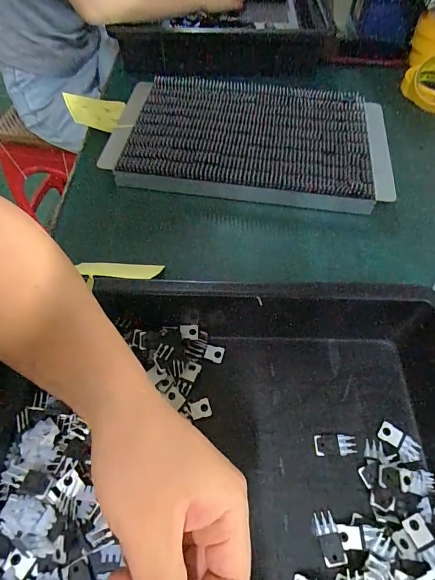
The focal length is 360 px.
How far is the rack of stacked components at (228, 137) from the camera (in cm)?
50.4
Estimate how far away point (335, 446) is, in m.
0.30
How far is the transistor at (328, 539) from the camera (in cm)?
26.9
